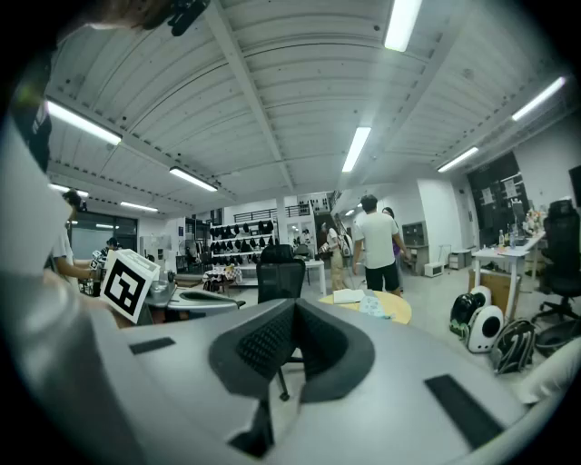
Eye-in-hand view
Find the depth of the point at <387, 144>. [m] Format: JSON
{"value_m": 2.08}
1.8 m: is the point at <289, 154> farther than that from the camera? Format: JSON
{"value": true}
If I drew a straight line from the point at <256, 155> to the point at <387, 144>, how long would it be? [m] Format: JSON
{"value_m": 2.61}
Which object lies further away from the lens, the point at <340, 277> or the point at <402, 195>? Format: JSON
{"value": "point at <402, 195>"}
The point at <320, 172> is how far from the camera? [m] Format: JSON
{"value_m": 3.55}
